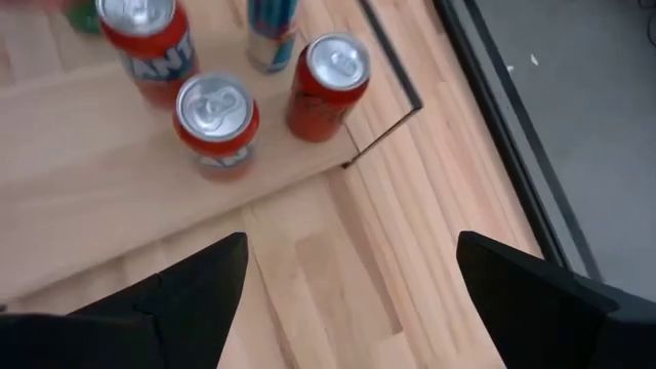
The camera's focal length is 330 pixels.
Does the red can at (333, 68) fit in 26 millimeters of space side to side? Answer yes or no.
No
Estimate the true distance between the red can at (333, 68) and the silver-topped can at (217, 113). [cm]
10.1
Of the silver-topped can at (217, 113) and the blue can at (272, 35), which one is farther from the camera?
blue can
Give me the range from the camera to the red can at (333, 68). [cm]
27.5
